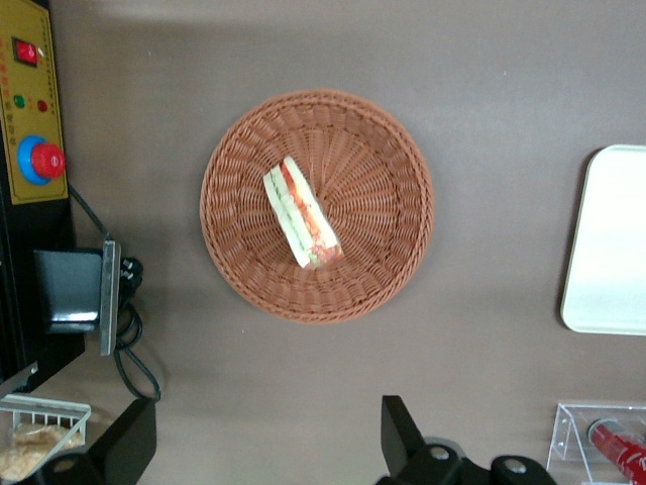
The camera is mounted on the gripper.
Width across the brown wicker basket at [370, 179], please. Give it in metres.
Just about 0.291 metres.
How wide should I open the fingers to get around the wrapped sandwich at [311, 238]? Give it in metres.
I'd put it at 0.049 metres.
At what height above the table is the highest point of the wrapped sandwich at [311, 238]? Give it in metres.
Its top is 0.129 metres up.
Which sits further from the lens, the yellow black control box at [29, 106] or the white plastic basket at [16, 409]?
The farther one is the white plastic basket.
